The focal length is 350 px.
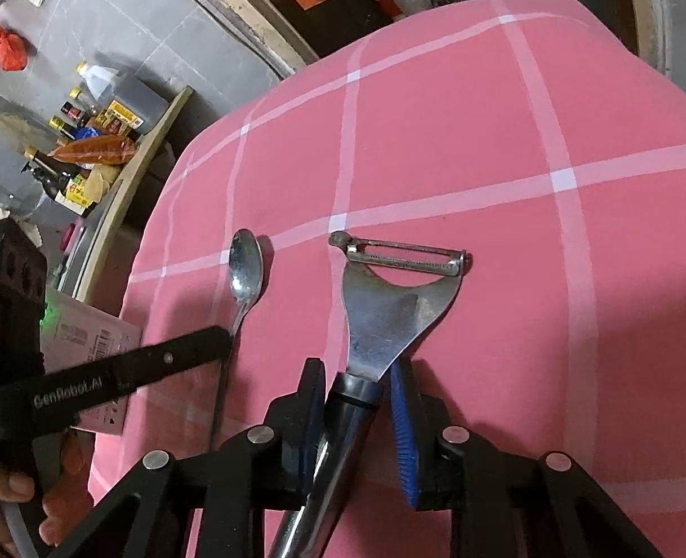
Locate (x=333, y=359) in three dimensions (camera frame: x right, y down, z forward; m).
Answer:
(-0.004, 0.033, 0.140)

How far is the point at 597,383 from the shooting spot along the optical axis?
7.3 centimetres

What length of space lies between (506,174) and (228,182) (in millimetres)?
195

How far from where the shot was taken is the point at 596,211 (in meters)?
0.091

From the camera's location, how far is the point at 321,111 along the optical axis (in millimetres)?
198

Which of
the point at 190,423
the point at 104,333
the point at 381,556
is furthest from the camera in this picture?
the point at 104,333

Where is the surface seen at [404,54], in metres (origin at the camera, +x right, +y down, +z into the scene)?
(0.035, -0.132, 0.171)

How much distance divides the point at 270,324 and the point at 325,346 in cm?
4.0

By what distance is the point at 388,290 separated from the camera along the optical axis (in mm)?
128

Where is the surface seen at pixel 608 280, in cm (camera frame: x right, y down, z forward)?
(8.0, 0.0, 8.2)

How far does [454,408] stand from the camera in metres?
0.098

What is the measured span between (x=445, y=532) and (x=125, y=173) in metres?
0.781

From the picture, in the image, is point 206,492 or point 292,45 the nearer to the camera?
point 206,492

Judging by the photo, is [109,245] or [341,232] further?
[109,245]

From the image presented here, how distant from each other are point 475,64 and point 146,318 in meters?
0.310

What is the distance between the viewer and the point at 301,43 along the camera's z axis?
0.574 meters

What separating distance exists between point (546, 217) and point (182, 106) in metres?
0.749

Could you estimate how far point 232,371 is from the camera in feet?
0.583

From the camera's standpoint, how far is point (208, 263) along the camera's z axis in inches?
9.21

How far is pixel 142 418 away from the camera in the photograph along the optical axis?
8.73 inches

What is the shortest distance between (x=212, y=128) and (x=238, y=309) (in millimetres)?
254

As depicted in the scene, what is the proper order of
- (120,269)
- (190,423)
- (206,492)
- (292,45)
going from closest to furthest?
(206,492) → (190,423) → (292,45) → (120,269)
